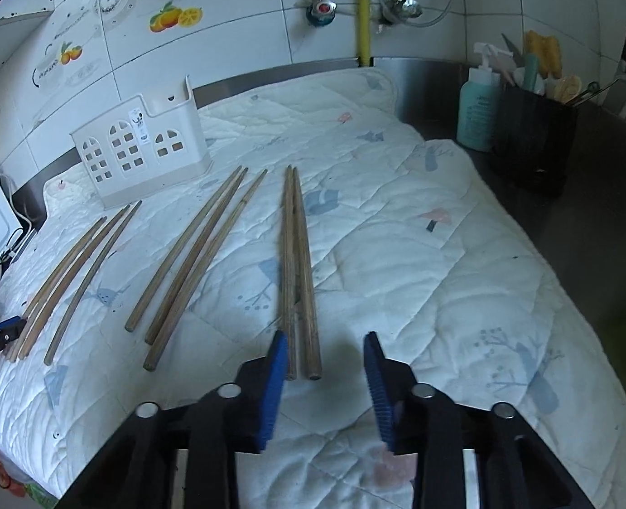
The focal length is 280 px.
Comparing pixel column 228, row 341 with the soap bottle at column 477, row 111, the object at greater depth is the soap bottle at column 477, row 111.
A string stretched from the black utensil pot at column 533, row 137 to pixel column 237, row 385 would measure 35 centimeters.
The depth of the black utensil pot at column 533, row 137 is 22 centimeters.
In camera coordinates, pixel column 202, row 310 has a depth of 17 centimeters.
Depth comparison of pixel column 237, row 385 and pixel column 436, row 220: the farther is pixel column 436, row 220.
